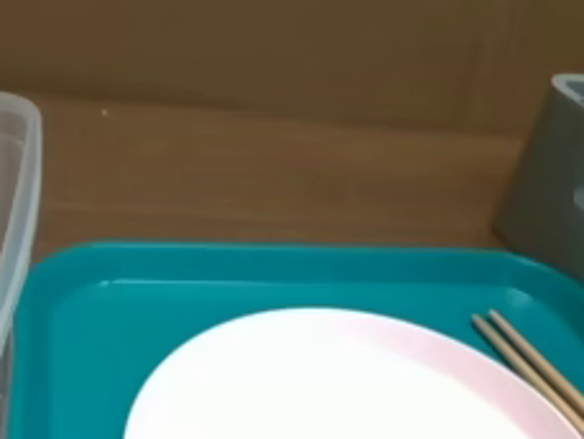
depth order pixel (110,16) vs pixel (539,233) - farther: Pixel (110,16).
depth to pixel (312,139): 0.609 m.
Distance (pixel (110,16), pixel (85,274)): 0.243 m.
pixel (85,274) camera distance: 0.401 m.
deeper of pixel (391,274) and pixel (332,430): Pixel (391,274).
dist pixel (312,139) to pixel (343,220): 0.116 m.
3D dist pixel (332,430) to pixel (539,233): 0.219 m.
